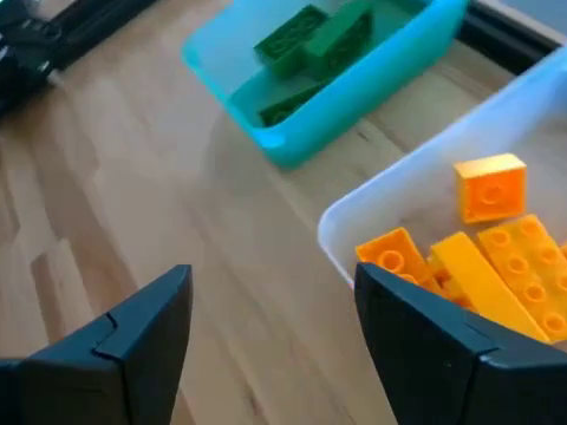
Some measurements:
If a wipe transition reveals the image starting from the right edge, is the gripper revealed after or before the yellow block located at (x=474, y=281)? Format: JSON
Answer:
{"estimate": "after"}
Bucketing x into two bins where bin 0 is the right half, which does the yellow block located at (x=474, y=281) fall in, column 0 or column 1? Format: JSON
Answer:
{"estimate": "column 0"}
